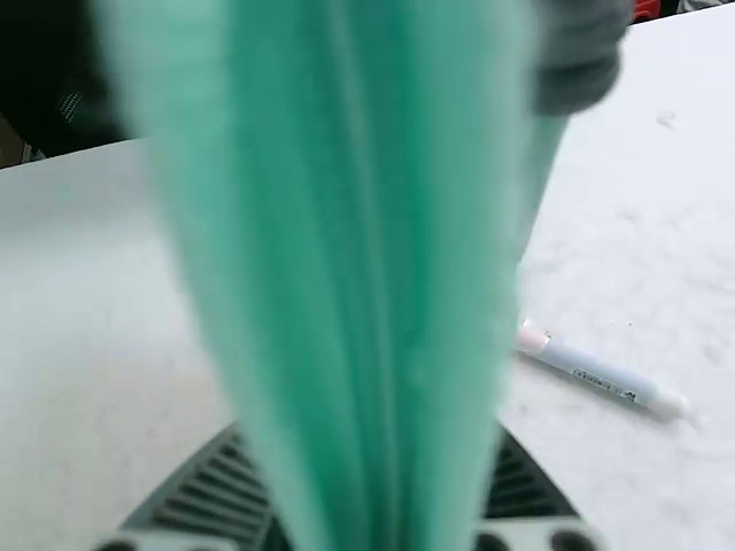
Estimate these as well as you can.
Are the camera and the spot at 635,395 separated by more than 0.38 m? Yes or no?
no
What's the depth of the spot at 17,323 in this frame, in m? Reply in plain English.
It's about 0.299 m away.
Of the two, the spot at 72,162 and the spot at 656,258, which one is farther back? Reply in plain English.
The spot at 72,162 is further away.
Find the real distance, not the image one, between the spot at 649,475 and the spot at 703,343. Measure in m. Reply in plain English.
0.076 m
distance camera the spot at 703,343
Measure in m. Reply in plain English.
About 0.244 m from the camera.
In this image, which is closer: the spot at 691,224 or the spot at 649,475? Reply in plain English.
The nearer one is the spot at 649,475.
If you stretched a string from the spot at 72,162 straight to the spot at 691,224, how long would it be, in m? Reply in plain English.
Around 0.427 m, point to point.
